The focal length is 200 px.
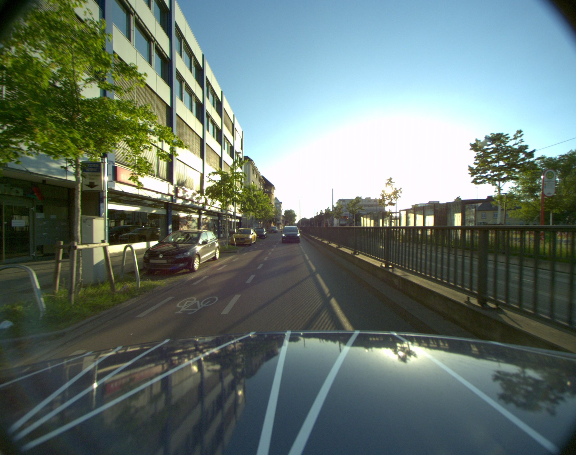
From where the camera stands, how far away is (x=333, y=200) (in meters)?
44.9

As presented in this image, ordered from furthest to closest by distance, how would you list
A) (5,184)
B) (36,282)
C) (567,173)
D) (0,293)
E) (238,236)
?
1. (567,173)
2. (238,236)
3. (5,184)
4. (36,282)
5. (0,293)

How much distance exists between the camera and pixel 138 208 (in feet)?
38.2

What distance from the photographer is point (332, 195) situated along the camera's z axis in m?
44.9

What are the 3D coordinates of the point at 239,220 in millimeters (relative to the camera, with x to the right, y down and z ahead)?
(-8456, -1579, 34511)

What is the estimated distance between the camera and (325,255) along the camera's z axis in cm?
1039

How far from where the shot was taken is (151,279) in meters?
6.53

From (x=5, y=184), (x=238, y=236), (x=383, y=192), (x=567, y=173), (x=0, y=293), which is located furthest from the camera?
(x=567, y=173)

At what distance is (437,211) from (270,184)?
5623cm

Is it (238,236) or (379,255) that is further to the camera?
(238,236)

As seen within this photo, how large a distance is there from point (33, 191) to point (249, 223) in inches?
1325

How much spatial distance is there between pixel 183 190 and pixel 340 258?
1296 centimetres

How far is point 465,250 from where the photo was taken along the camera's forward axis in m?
2.73

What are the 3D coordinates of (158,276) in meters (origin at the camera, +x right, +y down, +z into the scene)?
(-4.46, 1.59, 6.90)

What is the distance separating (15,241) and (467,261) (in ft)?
56.7

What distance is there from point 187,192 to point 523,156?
1908 cm

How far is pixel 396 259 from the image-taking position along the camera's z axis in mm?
4515

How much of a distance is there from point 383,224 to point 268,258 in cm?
1742

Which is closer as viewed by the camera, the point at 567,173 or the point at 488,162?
the point at 488,162

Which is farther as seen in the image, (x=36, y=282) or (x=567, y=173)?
(x=567, y=173)

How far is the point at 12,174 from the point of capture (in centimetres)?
608

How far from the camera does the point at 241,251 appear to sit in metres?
13.7

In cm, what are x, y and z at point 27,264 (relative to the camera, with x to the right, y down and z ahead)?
(-1004, 133, 777)
